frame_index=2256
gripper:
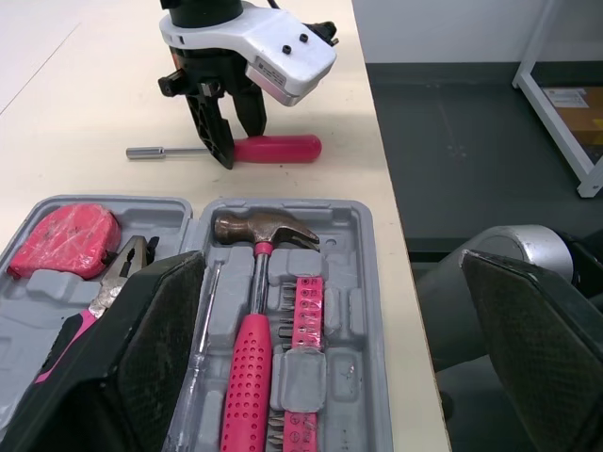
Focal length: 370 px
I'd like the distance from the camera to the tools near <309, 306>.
About 8.5 inches
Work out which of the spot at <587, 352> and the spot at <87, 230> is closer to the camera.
The spot at <587, 352>
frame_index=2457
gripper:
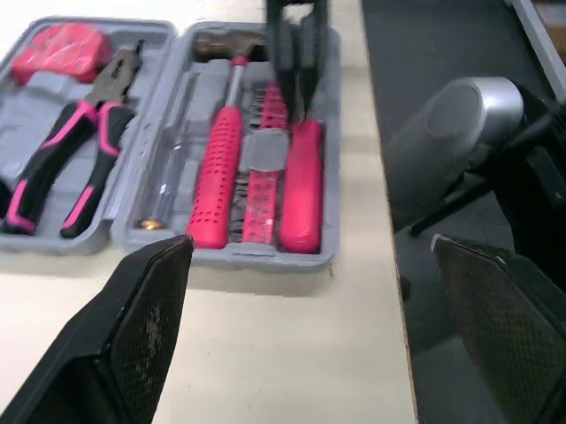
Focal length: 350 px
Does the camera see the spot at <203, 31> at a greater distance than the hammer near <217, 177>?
Yes
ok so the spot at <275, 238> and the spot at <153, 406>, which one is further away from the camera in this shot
The spot at <275, 238>
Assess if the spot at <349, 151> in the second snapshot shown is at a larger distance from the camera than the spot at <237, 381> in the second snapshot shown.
Yes
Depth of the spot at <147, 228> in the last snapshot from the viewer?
About 7.3 inches
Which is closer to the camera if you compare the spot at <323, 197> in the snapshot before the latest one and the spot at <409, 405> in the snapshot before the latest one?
The spot at <409, 405> in the snapshot before the latest one
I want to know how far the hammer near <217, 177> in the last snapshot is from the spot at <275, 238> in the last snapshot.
About 2.0 inches
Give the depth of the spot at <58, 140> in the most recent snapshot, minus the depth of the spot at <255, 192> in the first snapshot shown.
-3.5 inches
